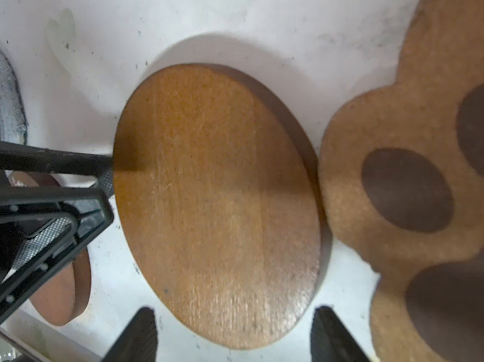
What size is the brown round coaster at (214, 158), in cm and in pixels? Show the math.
Real size ≈ 10.5 cm
Opposite edges: (195, 65), (245, 348)
Size in the image = √((245 − 195)² + (348 − 65)²) = 287 px
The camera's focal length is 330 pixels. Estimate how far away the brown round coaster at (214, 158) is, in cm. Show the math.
Distance = focal length × real size ÷ size in the image = 330 × 10.5 ÷ 287 = 12.1 cm
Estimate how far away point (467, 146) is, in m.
0.081
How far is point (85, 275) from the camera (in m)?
0.218
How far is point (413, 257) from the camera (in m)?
0.092
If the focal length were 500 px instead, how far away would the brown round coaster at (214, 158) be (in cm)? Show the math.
Distance = focal length × real size ÷ size in the image = 500 × 10.5 ÷ 287 = 18.3 cm
